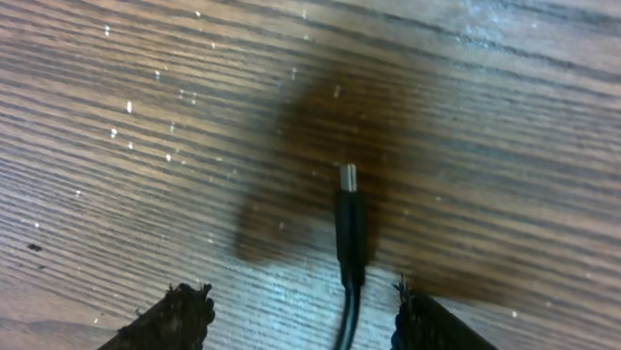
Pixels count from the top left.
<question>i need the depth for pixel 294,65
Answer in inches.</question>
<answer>3.8 inches</answer>
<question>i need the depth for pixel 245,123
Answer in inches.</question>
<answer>4.1 inches</answer>
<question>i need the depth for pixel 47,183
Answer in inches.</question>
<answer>4.9 inches</answer>
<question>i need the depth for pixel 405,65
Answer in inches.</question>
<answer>3.6 inches</answer>
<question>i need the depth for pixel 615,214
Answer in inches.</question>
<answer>3.6 inches</answer>
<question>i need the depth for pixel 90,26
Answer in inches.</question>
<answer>4.2 inches</answer>
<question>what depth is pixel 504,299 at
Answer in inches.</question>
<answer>4.0 inches</answer>
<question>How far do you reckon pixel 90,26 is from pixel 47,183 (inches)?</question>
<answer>2.3 inches</answer>
